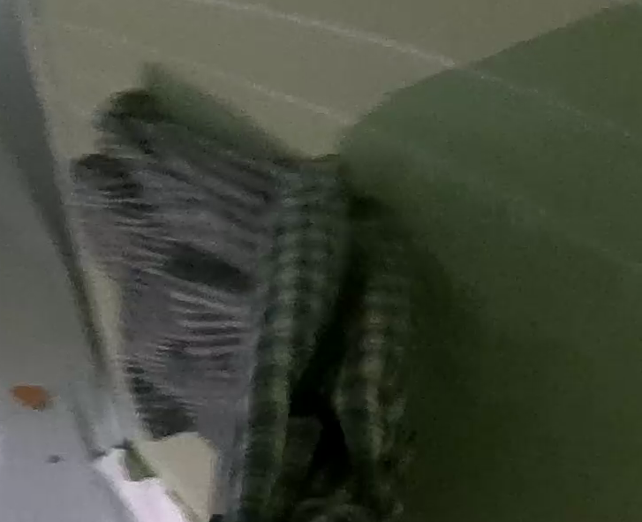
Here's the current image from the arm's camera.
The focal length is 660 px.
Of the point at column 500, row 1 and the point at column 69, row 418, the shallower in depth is the point at column 500, row 1.
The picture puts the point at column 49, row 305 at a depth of 60.5 cm.
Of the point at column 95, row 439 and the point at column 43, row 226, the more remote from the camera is the point at column 95, row 439.
